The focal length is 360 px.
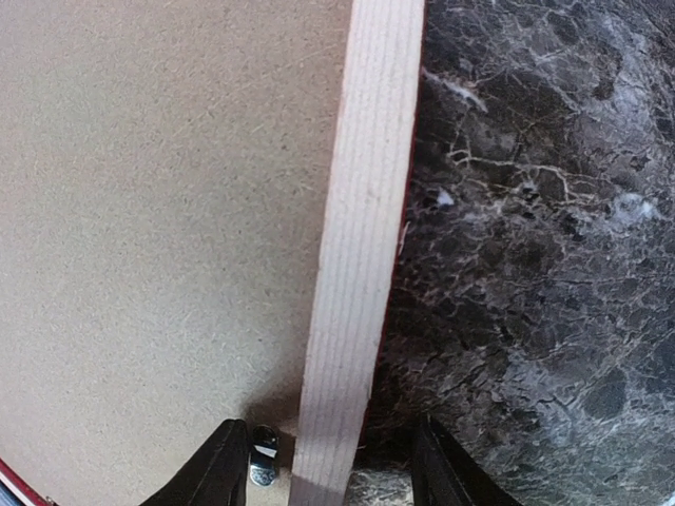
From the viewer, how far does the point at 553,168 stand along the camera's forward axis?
79mm

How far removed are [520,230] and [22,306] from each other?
0.19 metres

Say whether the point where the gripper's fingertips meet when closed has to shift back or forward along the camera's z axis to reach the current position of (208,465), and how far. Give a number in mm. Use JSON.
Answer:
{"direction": "back", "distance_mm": 27}

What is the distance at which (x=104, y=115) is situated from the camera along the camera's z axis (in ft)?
0.32

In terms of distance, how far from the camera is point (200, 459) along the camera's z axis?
0.226 feet

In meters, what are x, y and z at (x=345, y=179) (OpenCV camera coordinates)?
(0.004, -0.015, 0.072)

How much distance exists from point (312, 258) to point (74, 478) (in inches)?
7.05

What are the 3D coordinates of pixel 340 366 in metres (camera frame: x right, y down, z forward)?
(0.003, 0.025, 0.077)

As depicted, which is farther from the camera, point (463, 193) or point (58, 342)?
point (58, 342)

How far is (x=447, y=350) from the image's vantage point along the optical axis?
91 mm

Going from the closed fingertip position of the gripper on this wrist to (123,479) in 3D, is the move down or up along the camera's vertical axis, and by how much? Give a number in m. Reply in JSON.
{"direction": "down", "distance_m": 0.046}

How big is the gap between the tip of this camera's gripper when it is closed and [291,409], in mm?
13

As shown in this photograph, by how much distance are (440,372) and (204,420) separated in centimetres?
7.3

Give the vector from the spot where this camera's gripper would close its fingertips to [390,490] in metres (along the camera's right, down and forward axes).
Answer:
(0.020, 0.026, 0.007)

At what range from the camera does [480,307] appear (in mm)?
88

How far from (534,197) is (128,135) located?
117mm

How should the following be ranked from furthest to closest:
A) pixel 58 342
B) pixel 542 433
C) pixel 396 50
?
1. pixel 58 342
2. pixel 542 433
3. pixel 396 50

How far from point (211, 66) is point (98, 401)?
0.413ft

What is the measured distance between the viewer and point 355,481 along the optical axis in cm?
10.2

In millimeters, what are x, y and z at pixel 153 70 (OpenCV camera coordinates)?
(-53, -55, 91)

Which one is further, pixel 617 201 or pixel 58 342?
pixel 58 342

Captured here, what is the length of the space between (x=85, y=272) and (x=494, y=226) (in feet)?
0.42

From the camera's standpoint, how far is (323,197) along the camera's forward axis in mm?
86

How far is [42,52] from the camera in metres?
0.10

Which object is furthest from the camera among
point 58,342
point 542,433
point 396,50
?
point 58,342

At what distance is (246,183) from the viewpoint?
0.293 ft
